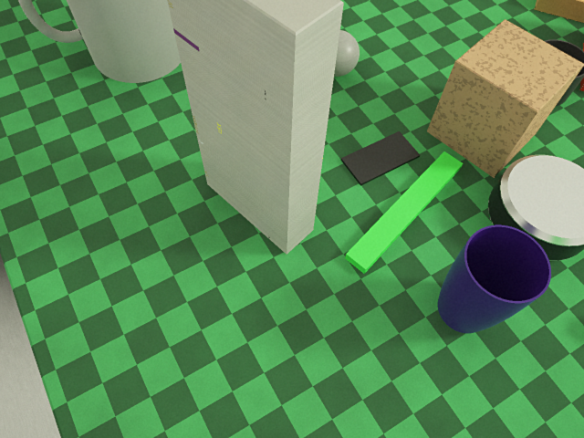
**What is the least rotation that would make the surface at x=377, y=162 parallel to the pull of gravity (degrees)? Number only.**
90

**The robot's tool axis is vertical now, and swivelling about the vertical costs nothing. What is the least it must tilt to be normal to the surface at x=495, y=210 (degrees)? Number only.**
90

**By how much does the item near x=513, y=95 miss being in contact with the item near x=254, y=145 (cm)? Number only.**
15.2

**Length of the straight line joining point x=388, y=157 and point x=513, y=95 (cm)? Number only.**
11.3

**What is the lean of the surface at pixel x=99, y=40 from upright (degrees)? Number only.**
1

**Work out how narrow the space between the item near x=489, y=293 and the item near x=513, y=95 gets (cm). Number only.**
10.3

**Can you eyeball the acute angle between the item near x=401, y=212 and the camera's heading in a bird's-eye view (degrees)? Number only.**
40

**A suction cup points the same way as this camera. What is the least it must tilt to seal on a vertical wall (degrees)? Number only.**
60

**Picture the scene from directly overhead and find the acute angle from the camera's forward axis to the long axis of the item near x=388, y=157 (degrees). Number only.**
57

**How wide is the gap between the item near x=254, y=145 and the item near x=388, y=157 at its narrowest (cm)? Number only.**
6.1

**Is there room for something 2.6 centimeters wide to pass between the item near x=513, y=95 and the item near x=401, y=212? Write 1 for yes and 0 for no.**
0

